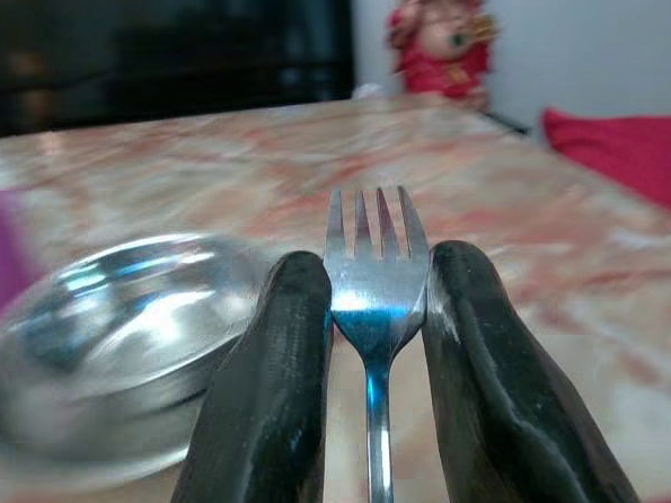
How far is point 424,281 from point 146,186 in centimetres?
55.1

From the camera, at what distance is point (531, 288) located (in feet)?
1.076

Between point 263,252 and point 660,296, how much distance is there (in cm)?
27.1

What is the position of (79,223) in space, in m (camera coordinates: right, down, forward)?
(-0.273, -0.030, 0.491)

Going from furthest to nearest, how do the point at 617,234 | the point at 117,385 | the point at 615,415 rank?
1. the point at 617,234
2. the point at 615,415
3. the point at 117,385

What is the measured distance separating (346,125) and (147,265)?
55.9cm

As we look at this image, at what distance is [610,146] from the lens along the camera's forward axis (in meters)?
0.839

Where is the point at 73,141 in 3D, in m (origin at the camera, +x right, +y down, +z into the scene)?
(-0.487, -0.205, 0.853)

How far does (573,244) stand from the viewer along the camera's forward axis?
37.6 centimetres

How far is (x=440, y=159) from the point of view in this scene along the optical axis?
23.00 inches

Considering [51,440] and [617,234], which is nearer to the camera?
[51,440]

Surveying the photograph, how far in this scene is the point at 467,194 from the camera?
48.4cm

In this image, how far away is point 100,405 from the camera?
206 millimetres

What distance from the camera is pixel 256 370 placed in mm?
64

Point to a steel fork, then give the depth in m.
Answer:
(372, 256), 0.110 m

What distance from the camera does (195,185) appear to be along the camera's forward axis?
1.874ft

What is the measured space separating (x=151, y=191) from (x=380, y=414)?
1.755ft

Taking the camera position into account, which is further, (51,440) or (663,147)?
(663,147)
